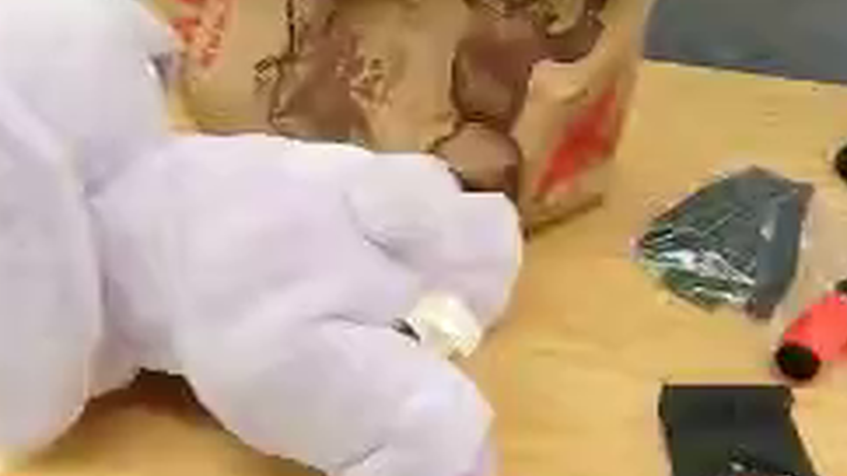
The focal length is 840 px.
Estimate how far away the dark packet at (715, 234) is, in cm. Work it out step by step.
Physical size ~ 8.7 cm
Endpoints: (653, 223), (801, 250)
Size in the image = sqrt((801 - 653)**2 + (250 - 223)**2) = 150 px
Depth = focal length * physical size / size in the image = 840 * 8.7 / 150 = 48.7 cm
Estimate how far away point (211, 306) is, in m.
0.33
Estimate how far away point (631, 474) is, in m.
0.38
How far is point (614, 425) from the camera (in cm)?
40.5
